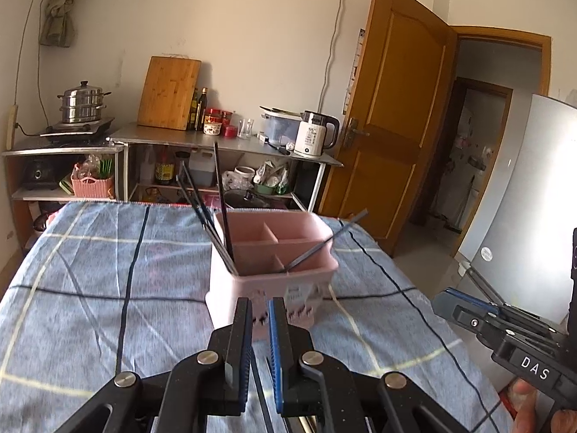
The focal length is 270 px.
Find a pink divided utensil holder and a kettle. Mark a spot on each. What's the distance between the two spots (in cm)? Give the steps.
Pink divided utensil holder: pixel (267, 238), depth ≈ 35.5 cm
Kettle: pixel (313, 124), depth ≈ 125.0 cm
Offset across the image ≈ 61.5 cm
Depth offset = 125.0 - 35.5 = 89.5 cm
Distance = √(offset across the image² + depth offset²) = √(61.5² + 89.5²) = 108.6 cm
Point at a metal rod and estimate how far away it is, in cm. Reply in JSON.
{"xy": [313, 250], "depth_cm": 34.1}
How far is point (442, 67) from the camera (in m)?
1.254
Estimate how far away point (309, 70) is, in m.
1.489
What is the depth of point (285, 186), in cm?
171.5
